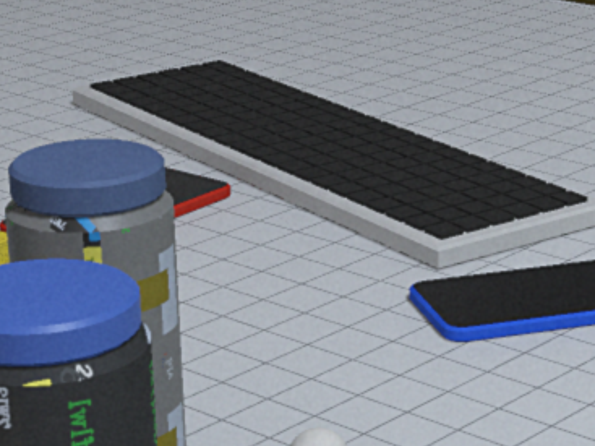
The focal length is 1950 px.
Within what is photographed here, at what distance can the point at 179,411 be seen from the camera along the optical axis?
84.9 centimetres

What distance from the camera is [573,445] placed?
2.885 feet

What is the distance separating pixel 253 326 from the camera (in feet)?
3.36

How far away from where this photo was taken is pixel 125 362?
69.6 centimetres

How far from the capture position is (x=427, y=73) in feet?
4.92

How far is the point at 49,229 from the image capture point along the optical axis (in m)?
0.80

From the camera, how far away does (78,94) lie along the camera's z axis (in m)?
1.43

